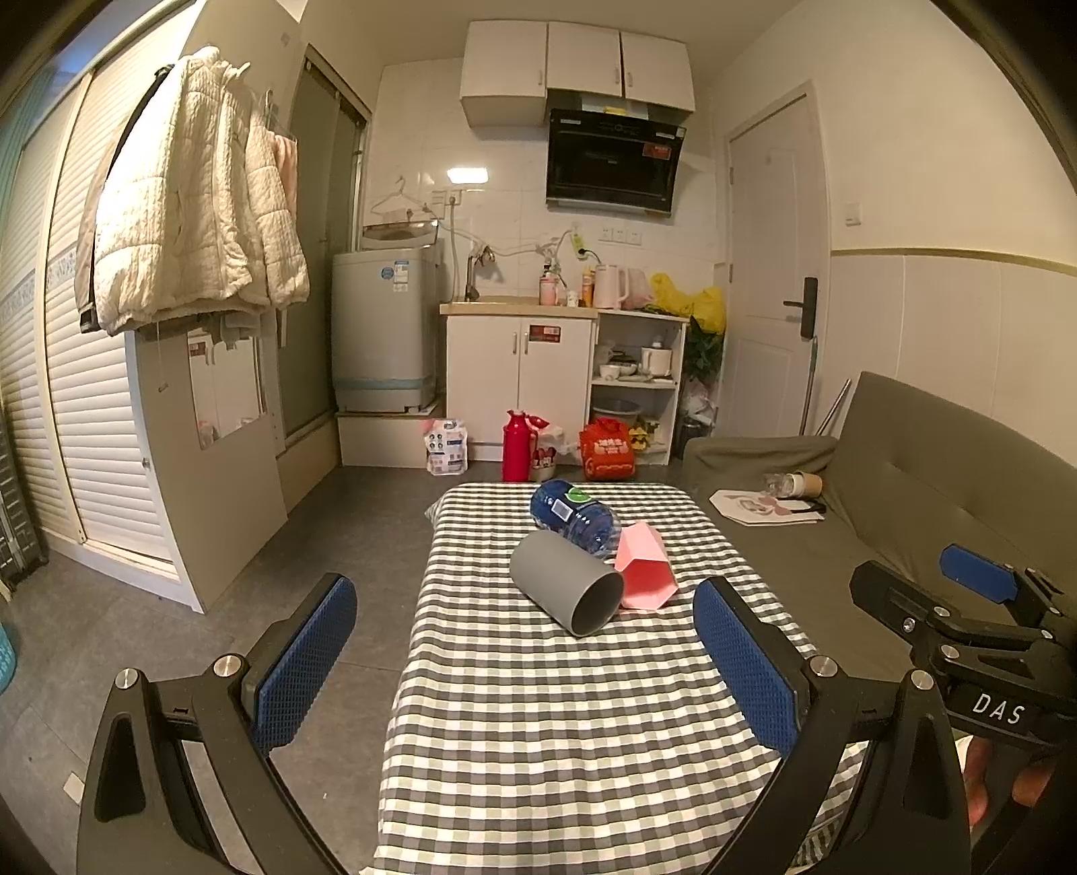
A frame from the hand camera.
Would you mind estimating how wide the grey cup at (581, 590) is? Report lengths in metres. A rough figure will do. 0.07
Can you tell me whether the red bottle at (517, 433) or the grey cup at (581, 590) is closer to the camera? grey cup
